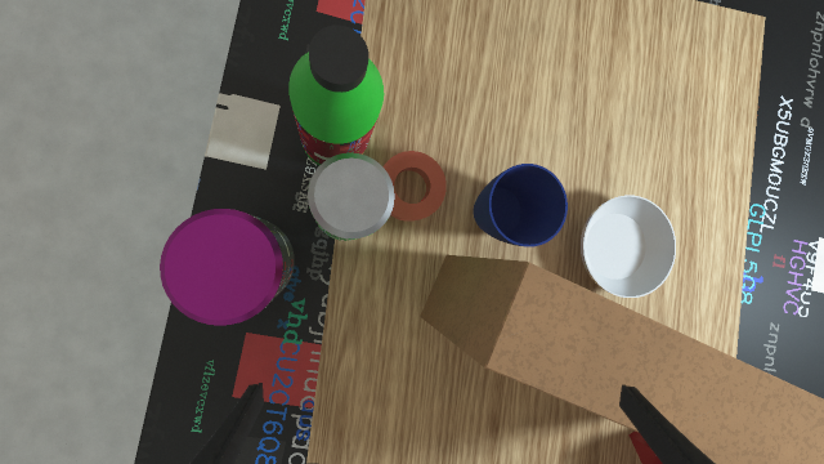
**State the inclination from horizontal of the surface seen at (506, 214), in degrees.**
0°

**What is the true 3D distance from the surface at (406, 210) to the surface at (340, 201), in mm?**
129 millimetres

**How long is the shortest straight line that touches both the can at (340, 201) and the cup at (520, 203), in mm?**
81 millimetres

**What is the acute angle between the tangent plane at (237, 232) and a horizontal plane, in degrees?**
0°

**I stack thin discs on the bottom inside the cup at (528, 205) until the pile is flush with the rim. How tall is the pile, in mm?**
67 millimetres

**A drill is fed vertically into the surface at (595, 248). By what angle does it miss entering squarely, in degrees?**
0°

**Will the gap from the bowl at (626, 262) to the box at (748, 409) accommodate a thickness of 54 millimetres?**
no

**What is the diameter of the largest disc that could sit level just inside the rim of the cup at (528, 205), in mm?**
62 millimetres

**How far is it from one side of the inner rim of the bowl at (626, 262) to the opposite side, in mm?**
92 millimetres

